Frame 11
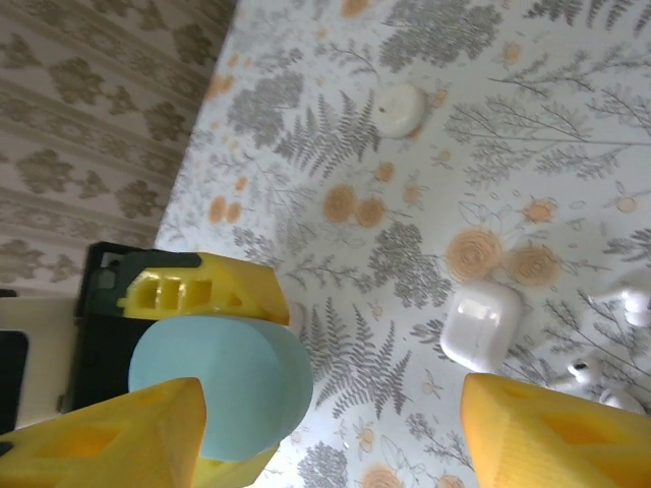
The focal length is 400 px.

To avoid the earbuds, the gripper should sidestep left.
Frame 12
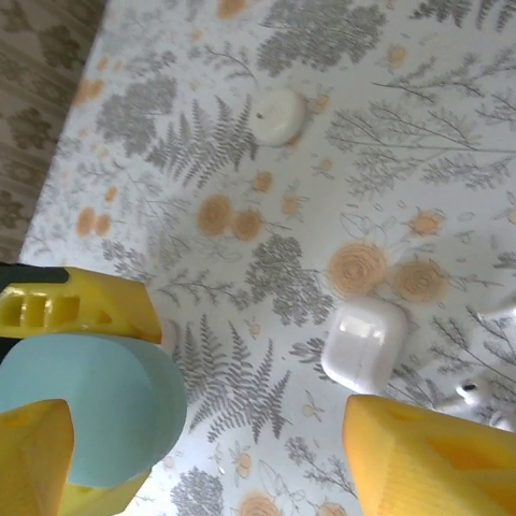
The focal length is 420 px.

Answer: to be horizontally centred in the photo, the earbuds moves left.
